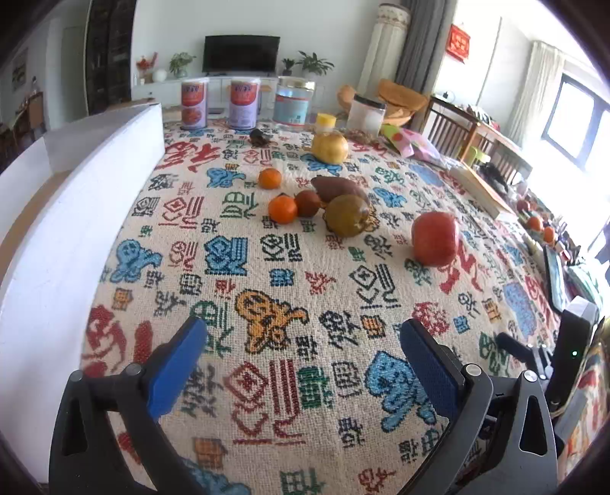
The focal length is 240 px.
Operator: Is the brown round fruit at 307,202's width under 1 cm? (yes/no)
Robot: No
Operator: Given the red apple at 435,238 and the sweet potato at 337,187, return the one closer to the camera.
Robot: The red apple
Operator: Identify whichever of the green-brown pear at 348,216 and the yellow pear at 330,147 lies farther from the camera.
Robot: The yellow pear
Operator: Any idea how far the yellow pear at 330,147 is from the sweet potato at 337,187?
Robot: 12.3 cm
